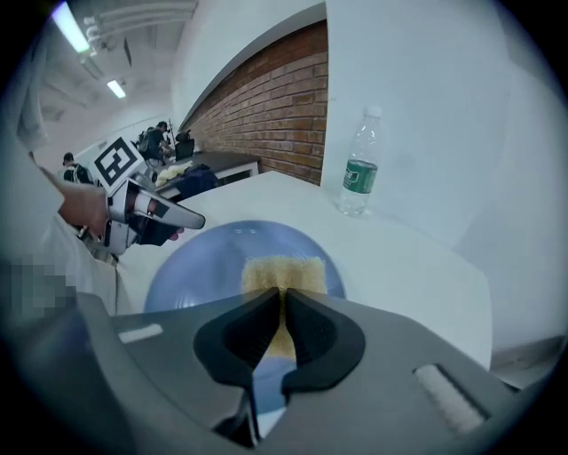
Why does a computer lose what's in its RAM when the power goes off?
Ordinary RAM is volatile, meaning it needs constant power to hold its data.

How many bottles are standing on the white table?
Just one

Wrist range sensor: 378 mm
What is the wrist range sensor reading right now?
The wrist range sensor reads 378 mm.

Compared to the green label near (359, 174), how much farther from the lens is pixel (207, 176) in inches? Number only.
18.7

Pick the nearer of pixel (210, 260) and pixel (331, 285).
pixel (331, 285)

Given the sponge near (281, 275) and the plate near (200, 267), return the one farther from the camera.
plate

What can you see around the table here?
There's a blue plate, a yellowish sponge, a clear bottle with a green label, a second gripper with a square marker, and a brick wall with people in the background.

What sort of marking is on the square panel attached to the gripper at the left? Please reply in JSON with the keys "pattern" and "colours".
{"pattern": "blocky square fiducial marker", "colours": ["black", "white"]}

